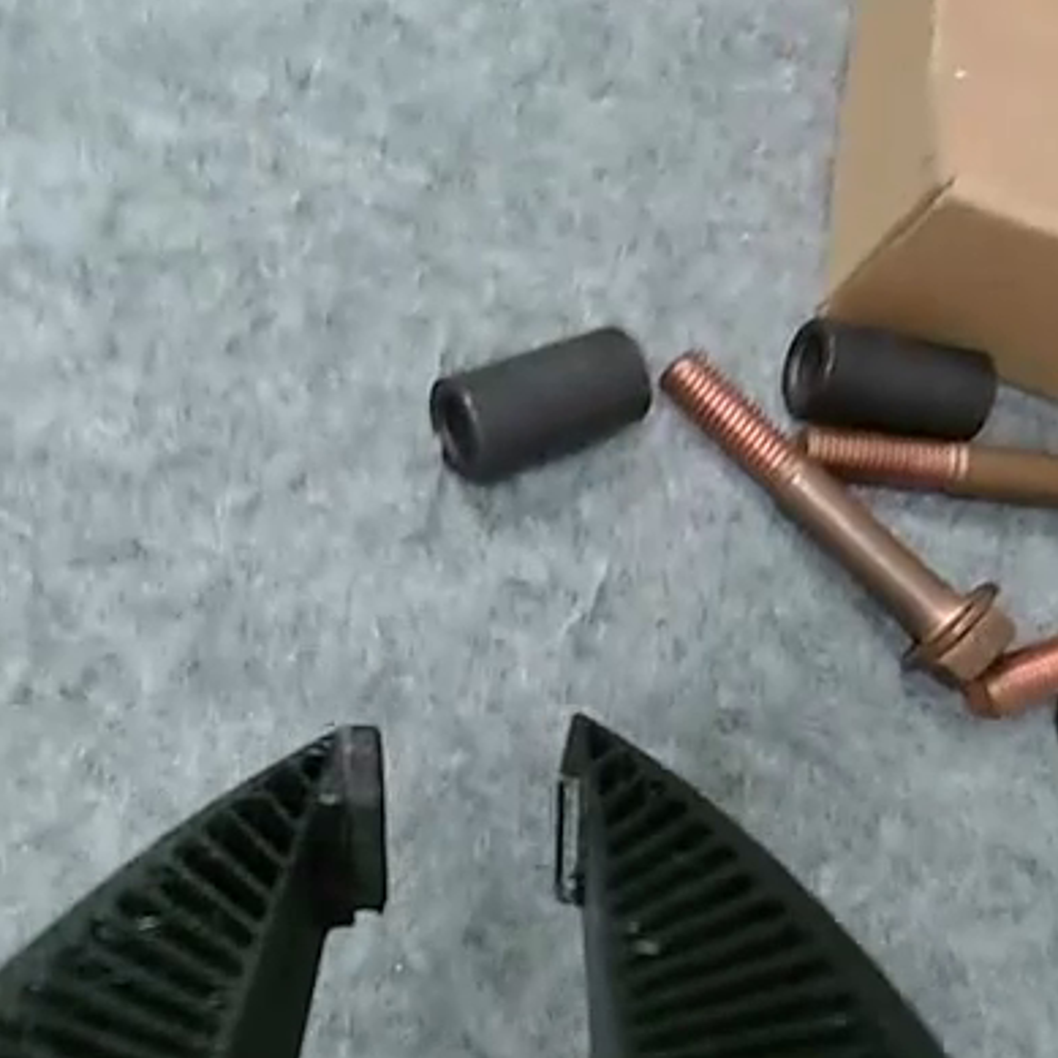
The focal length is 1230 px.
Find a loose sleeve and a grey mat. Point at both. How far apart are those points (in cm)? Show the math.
Loose sleeve: at (539, 403), depth: about 21.1 cm
Grey mat: at (6, 333), depth: about 21.9 cm
Difference in the image plane: about 9.4 cm
Depth difference = 21.9 - 21.1 = 0.8 cm
Straight-line distance = sqrt(difference in the image plane^2 + depth difference^2) = sqrt(9.4^2 + 0.8^2) = 9.4 cm
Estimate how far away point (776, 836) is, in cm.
20.4
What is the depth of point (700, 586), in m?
0.221
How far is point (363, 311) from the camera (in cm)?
23.2
